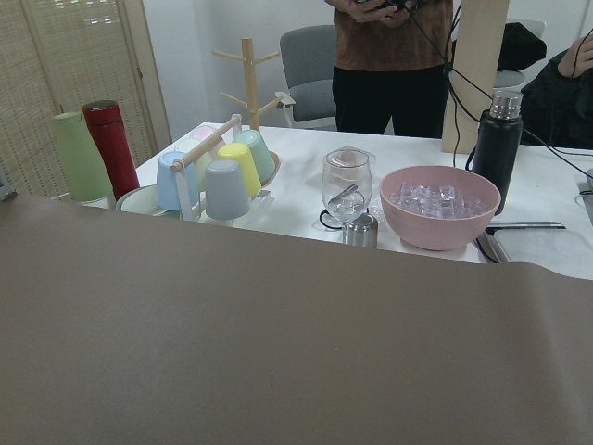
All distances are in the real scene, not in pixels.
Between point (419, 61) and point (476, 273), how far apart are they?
3.253 feet

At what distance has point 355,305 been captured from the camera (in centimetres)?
49.4

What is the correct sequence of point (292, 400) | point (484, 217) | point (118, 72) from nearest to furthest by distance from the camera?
point (292, 400) → point (484, 217) → point (118, 72)

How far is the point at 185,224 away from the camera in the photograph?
2.146ft

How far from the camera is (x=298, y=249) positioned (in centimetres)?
58.8

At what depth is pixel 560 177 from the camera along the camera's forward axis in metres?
0.960

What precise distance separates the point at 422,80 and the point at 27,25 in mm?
1229

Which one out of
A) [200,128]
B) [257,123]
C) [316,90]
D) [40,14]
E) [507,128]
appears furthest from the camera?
[316,90]

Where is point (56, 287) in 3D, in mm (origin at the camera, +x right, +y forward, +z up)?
(-301, 540, -79)

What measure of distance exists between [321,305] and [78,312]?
28.3 centimetres

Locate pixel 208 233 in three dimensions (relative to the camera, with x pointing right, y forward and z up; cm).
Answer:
(-12.9, 63.2, -1.2)

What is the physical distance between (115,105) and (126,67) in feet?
3.672

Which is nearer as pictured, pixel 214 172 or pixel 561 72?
pixel 214 172

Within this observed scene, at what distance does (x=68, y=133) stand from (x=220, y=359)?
1.601 ft

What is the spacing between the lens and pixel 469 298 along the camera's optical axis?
0.495 meters

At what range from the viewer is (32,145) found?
1.355m

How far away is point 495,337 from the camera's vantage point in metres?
0.444

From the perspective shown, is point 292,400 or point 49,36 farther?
point 49,36

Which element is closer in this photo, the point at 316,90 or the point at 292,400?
the point at 292,400

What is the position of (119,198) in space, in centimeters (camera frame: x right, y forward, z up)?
(-34.2, 83.2, 5.0)

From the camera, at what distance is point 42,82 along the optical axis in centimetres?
137.9

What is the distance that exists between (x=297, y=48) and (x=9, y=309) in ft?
5.872

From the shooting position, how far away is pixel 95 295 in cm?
52.6
